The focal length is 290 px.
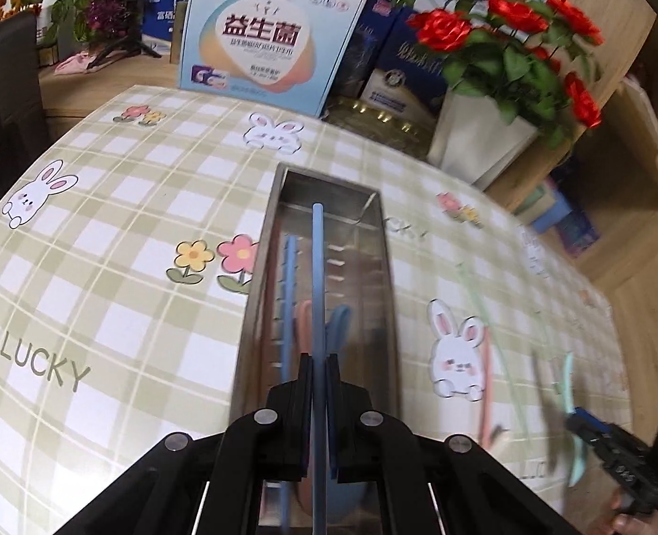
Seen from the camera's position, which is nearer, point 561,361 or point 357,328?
point 357,328

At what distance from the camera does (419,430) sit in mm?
184

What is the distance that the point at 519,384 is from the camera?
24.5 cm

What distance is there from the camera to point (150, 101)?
31.0 centimetres

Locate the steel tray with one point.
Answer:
(268, 266)

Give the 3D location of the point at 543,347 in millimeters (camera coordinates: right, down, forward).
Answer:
(286, 100, 294)

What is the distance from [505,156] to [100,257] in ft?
1.731

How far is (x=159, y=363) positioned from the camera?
0.501 ft

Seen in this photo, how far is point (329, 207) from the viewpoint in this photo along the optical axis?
271 millimetres

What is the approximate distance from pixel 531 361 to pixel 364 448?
0.318m

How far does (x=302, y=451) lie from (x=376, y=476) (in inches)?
0.81

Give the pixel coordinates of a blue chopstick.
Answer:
(317, 275)

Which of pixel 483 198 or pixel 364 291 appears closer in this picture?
pixel 364 291

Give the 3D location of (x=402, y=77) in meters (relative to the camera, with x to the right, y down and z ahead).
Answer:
(0.163, -0.417, 0.522)

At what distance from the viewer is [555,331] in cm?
32.7

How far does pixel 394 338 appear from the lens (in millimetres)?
176

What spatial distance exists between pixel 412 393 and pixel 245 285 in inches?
5.94

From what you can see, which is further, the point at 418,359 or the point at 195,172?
the point at 195,172

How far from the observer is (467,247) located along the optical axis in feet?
1.110
